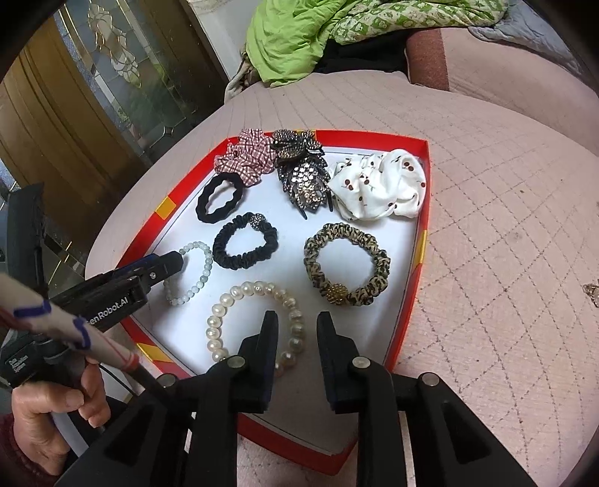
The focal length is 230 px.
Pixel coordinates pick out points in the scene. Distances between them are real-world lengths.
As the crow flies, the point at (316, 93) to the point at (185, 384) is 525 mm.
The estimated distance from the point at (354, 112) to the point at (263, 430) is 397 mm.
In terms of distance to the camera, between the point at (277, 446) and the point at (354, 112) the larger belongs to the point at (354, 112).
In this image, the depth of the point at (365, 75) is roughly 403 mm.
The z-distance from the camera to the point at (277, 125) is 341 mm.
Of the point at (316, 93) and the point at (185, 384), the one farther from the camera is the point at (316, 93).
